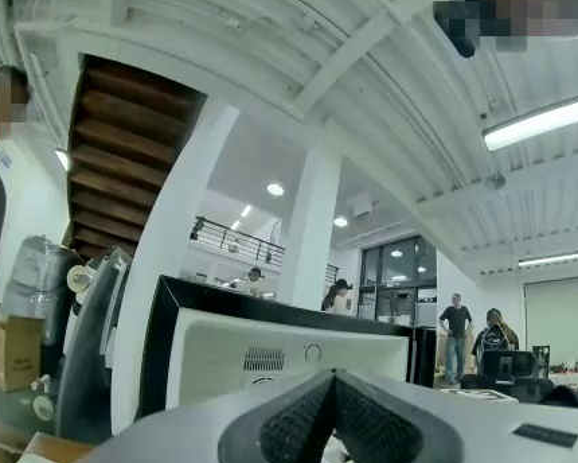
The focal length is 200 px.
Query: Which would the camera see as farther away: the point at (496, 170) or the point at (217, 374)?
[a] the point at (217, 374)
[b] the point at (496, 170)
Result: [b] the point at (496, 170)
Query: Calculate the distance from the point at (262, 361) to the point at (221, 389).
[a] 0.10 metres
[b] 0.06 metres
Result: [a] 0.10 metres
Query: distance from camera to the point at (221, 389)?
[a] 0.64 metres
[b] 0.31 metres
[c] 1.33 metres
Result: [b] 0.31 metres
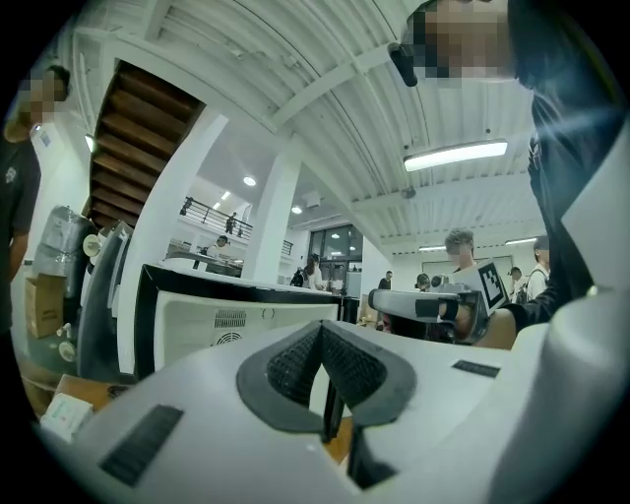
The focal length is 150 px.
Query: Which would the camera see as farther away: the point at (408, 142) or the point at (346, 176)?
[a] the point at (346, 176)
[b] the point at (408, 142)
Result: [a] the point at (346, 176)
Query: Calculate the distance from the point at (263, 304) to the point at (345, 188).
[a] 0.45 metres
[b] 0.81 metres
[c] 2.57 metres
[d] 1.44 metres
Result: [c] 2.57 metres
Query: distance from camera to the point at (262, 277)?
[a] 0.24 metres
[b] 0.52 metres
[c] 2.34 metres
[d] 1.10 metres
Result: [d] 1.10 metres
